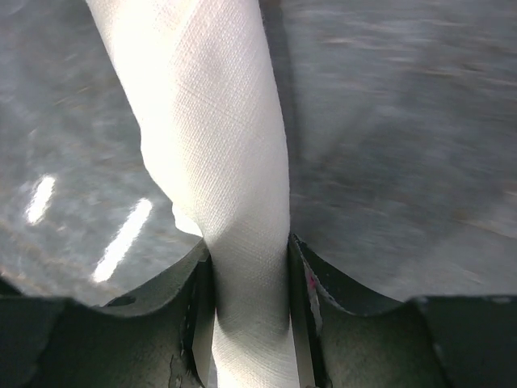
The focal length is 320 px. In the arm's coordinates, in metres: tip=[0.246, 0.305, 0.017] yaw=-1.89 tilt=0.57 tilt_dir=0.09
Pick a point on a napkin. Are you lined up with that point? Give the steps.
Napkin: at (218, 137)
Spot straight below the gripper: (252, 238)
Error right in the picture ≈ -0.003 m
Error up in the picture ≈ 0.053 m
Picture right, in the arm's axes = (cos(yaw), sin(yaw)) = (cos(-1.89), sin(-1.89)) = (-0.314, -0.949)
Picture up, in the arm's axes = (-sin(yaw), cos(yaw)) = (0.949, -0.314)
Move = error right × picture right + error up × picture up = -0.003 × (-0.314, -0.949) + 0.053 × (0.949, -0.314) = (0.051, -0.014) m
Target = tip + move = (0.246, 0.305) + (0.051, -0.014) = (0.297, 0.291) m
Length of the move = √(0.051² + (-0.014)²) = 0.053 m
Lined up (within 0.02 m)? 0.053 ≥ 0.02, so no
